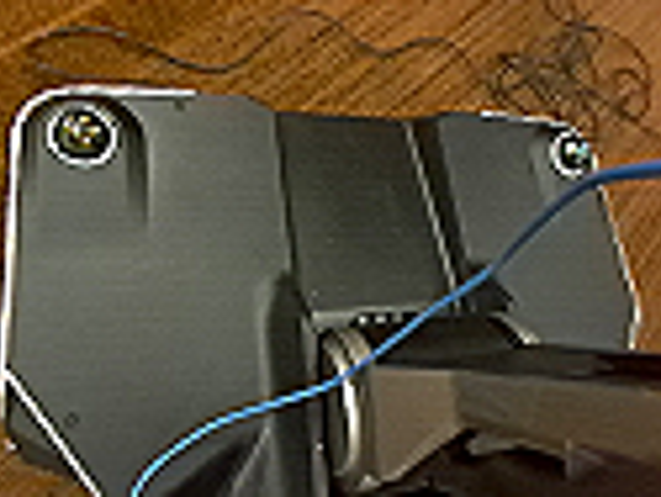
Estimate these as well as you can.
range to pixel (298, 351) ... 40.7 cm
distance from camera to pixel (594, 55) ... 95.8 cm
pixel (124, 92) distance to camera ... 43.3 cm
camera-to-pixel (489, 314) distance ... 41.6 cm
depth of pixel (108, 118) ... 41.3 cm
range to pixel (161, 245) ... 41.0 cm
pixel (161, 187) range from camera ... 42.3 cm
